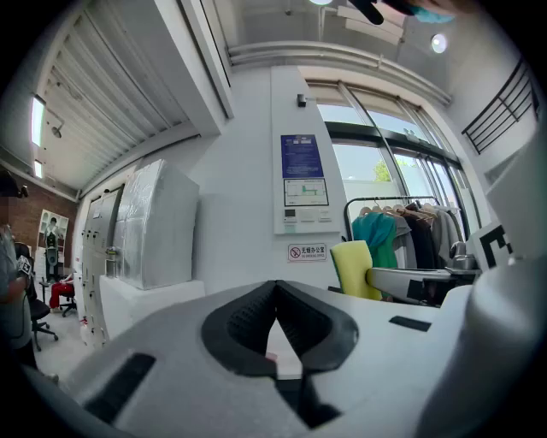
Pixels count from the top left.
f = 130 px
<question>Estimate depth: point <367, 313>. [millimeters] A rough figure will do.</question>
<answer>About 48mm from the camera.</answer>
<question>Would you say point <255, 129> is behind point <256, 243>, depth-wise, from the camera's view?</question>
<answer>Yes.</answer>
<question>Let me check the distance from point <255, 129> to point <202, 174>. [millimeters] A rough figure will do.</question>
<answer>Approximately 686mm.</answer>
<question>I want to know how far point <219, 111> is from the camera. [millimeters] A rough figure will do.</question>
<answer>I'd say 1089mm.</answer>
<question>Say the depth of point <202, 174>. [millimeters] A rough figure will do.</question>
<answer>I'd say 1051mm.</answer>
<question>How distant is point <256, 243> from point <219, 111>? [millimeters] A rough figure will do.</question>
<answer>They're about 1414mm apart.</answer>
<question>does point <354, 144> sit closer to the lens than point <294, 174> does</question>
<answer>No.</answer>
